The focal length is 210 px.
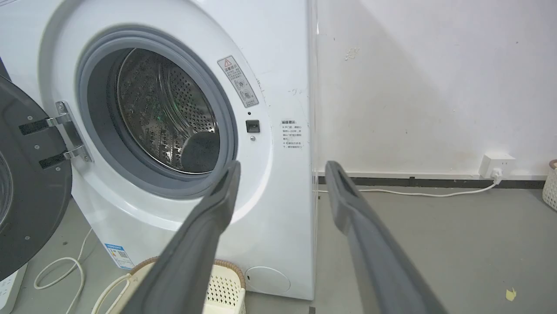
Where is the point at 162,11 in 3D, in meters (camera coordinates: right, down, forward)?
(-0.168, -0.210, 0.305)

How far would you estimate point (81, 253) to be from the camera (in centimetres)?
75.9

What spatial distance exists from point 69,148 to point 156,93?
22.3 cm

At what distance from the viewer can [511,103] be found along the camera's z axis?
70.3 centimetres

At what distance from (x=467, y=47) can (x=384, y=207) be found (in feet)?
1.995

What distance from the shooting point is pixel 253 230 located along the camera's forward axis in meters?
0.443

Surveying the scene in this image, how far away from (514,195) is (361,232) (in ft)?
3.781

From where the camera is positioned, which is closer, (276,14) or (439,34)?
(276,14)

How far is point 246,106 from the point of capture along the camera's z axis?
1.131ft

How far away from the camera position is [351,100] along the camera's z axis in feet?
2.655

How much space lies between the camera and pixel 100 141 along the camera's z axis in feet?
1.464

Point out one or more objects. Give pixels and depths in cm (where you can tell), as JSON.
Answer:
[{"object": "white cable", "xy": [61, 272]}, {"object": "wall socket", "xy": [495, 165], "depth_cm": 77.4}]

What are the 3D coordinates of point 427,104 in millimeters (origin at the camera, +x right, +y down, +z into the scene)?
(545, -181, 759)

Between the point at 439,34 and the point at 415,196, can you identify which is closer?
the point at 439,34

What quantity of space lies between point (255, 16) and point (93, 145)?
17.59 inches

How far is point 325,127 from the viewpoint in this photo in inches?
34.69

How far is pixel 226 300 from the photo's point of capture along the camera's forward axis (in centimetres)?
54.1

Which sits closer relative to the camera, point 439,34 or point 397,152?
point 439,34
